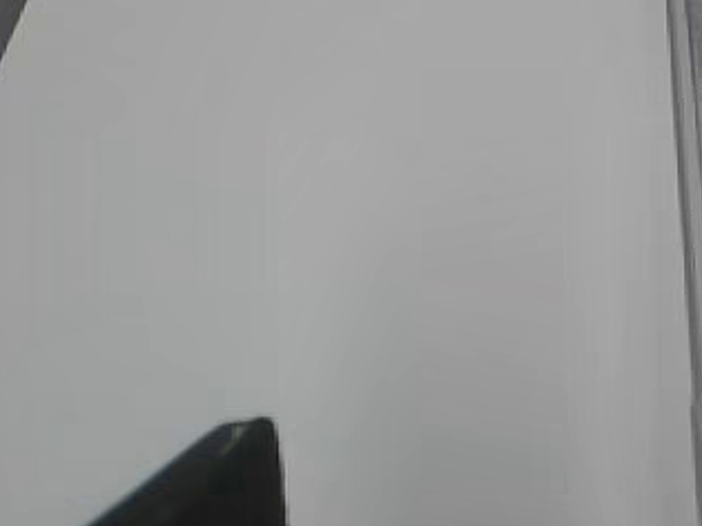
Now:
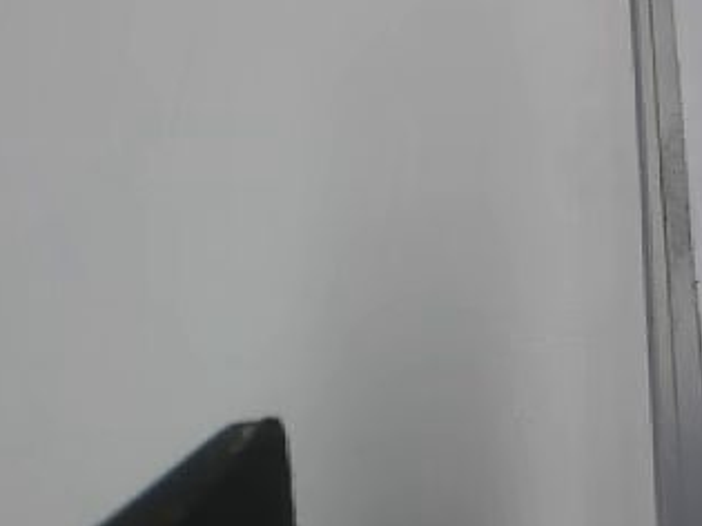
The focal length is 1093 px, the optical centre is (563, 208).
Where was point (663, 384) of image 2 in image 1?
[690, 171]
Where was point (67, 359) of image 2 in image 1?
[139, 164]
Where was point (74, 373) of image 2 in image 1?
[145, 174]
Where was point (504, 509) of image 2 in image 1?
[542, 273]
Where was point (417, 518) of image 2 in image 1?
[461, 281]
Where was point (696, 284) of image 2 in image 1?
out of view
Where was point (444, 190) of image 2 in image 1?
[485, 28]
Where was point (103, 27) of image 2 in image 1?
out of view
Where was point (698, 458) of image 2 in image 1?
out of view
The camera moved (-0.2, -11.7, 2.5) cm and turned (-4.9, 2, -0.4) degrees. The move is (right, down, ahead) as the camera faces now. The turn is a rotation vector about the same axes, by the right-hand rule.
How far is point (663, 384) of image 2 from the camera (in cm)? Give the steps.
In image 1: (690, 171)
Lens distortion: small
Corrected for the turn = (690, 171) rotated by (4.9, -2, 0.4) degrees = (653, 78)
Shift in y = 78 − 384 = -306 px
Pixels from centre = 78 − 208 = -130 px
Depth = (focal length × move down − pixels from centre × move ahead) / shift = (1093 × (-11.7) − (-130) × 2.5) / (-306) = (-12788.1 − (-325)) / (-306) = -12463.1 / (-306) = 40.7 cm
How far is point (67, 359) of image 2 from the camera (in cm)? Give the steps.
In image 1: (139, 164)
Lens distortion: small
Corrected for the turn = (139, 164) rotated by (4.9, -2, 0.4) degrees = (92, 65)
Shift in y = 65 − 359 = -294 px
Pixels from centre = 65 − 208 = -143 px
Depth = (focal length × move down − pixels from centre × move ahead) / shift = (1093 × (-11.7) − (-143) × 2.5) / (-294) = (-12788.1 − (-357.5)) / (-294) = -12430.6 / (-294) = 42.3 cm
